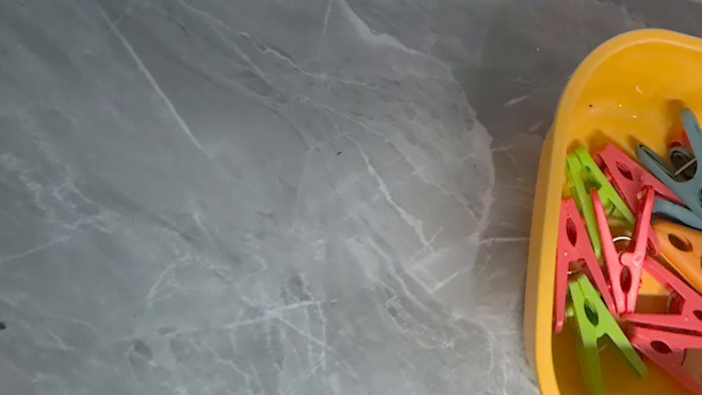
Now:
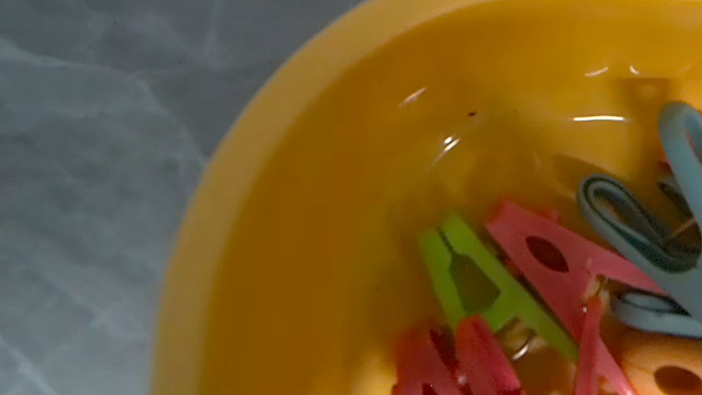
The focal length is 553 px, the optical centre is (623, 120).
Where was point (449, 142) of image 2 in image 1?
[580, 116]
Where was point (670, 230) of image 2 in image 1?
[676, 172]
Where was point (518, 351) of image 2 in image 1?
[606, 215]
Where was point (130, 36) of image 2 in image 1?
[446, 46]
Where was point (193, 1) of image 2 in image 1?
[473, 36]
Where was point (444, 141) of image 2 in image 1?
[578, 115]
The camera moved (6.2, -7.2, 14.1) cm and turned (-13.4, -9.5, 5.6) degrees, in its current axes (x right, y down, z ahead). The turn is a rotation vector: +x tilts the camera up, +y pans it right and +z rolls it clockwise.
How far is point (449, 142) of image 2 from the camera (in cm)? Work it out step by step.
Match in image 1: (580, 116)
Lens distortion: small
Corrected for the turn = (580, 116) rotated by (13.4, 9.5, -5.6) degrees = (666, -16)
Shift in x = 666 - 449 = 217 px
Pixels from centre = 666 - 623 = 43 px
Depth = (focal length * move right - pixels from centre * move ahead) / shift = (553 * 6.2 - 43 * 14.1) / 217 = (3428.6 - 606.3) / 217 = 2822.3 / 217 = 13.0 cm
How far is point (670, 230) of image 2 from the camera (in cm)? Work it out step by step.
Match in image 1: (676, 172)
Lens distortion: small, but non-square pixels can throw off triangulation
Depth: about 13.7 cm
